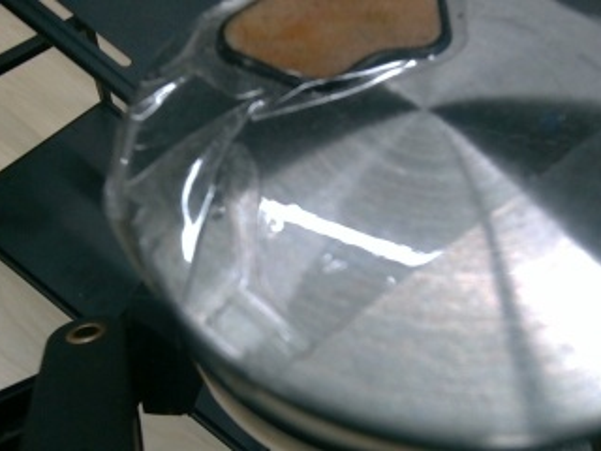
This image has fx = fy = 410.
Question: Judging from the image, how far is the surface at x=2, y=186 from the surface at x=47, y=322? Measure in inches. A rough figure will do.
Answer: 6

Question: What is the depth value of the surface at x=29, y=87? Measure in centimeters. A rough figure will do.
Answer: 53

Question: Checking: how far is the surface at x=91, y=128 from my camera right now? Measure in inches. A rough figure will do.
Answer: 20

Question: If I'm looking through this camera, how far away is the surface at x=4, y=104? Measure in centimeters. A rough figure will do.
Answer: 51

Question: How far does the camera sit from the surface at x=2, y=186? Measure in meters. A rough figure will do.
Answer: 0.45

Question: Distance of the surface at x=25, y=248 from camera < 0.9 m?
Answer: yes

